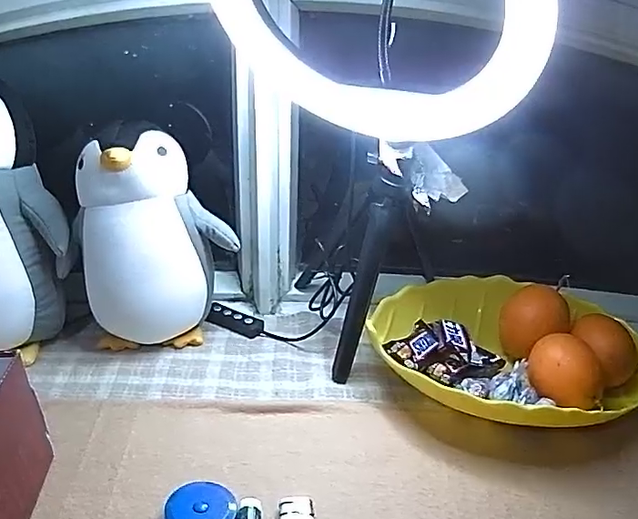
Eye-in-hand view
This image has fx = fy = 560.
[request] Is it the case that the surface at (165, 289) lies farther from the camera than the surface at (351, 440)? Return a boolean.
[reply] True
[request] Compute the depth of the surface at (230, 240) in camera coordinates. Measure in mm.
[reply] 518 millimeters
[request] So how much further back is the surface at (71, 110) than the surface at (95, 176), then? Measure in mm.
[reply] 73 millimeters
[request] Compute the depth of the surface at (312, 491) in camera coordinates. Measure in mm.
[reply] 374 millimeters
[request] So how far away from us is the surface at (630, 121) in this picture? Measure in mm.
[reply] 573 millimeters
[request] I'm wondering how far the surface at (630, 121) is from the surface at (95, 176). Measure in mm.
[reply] 569 millimeters
